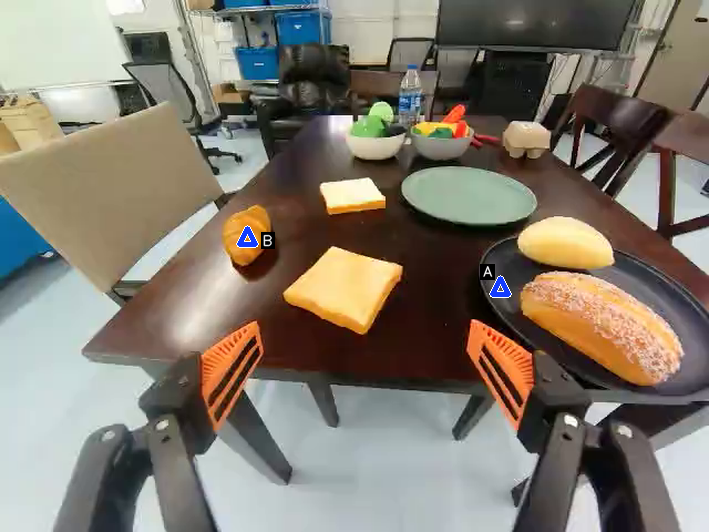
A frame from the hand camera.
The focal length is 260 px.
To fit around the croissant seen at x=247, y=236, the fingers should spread 8.6 centimeters.
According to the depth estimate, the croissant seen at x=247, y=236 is 37.8 centimeters from the camera.
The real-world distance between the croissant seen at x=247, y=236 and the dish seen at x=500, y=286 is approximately 35.1 centimeters.
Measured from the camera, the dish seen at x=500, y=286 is 33.8 centimeters away.
